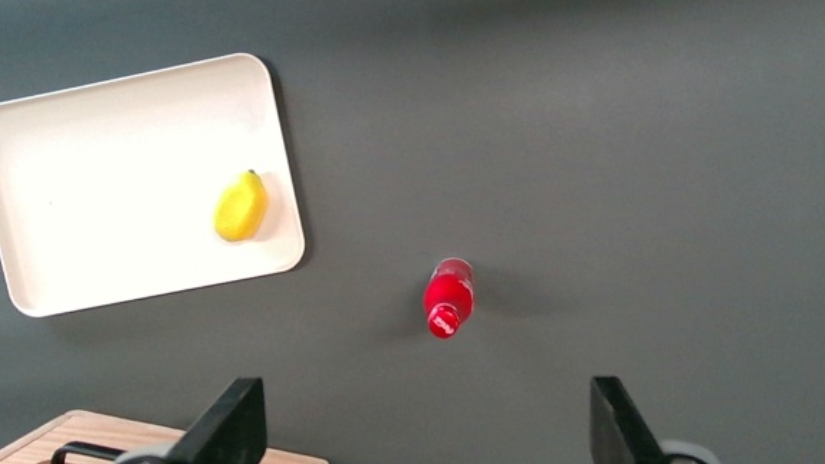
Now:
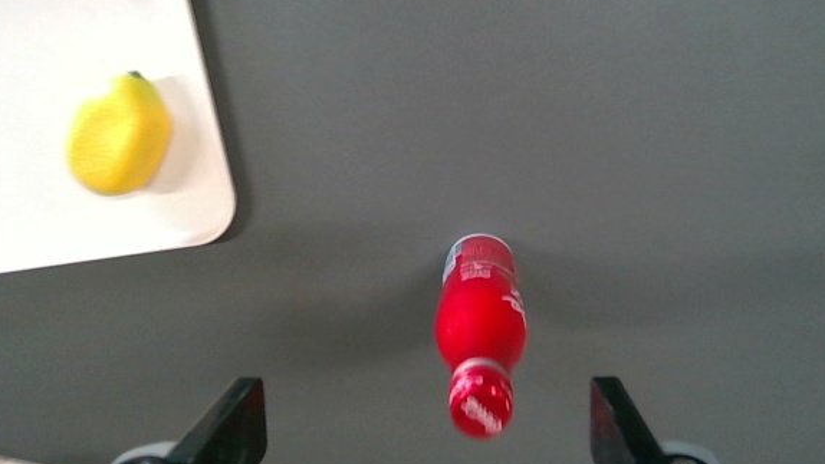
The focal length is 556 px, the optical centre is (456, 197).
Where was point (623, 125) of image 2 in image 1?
[533, 189]
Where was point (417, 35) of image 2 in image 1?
[410, 143]
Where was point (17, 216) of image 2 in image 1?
[173, 258]
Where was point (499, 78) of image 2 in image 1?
[459, 165]
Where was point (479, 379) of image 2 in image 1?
[439, 306]
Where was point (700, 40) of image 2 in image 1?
[574, 139]
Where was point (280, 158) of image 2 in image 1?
[332, 217]
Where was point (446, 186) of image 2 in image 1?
[431, 230]
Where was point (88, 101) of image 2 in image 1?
[227, 187]
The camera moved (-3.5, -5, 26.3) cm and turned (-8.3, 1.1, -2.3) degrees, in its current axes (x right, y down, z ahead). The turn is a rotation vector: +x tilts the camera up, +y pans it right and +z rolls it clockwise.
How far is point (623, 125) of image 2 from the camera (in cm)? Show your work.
Same point in image 1: (533, 189)
Lens distortion: small
Corrected for the turn = (533, 189) rotated by (8.3, -1.1, 2.3) degrees = (525, 111)
Parallax in x = 525 - 623 = -98 px
Pixels from centre = 525 - 456 = 69 px
Depth = (focal length · move right - pixels from centre · move ahead) / parallax = (556 · (-3.5) - 69 · 26.3) / (-98) = (-1946 - 1814.7) / (-98) = -3760.7 / (-98) = 38.4 cm
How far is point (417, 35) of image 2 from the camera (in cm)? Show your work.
Same point in image 1: (410, 143)
Lens distortion: small
Corrected for the turn = (410, 143) rotated by (8.3, -1.1, 2.3) degrees = (402, 58)
Parallax in y = 58 - 35 = 23 px
Pixels from centre = 58 - 197 = -139 px
Depth = (focal length · move down - pixels from centre · move ahead) / parallax = (556 · (-5) - (-139) · 26.3) / 23 = (-2780 - (-3655.7)) / 23 = 875.7 / 23 = 38.1 cm
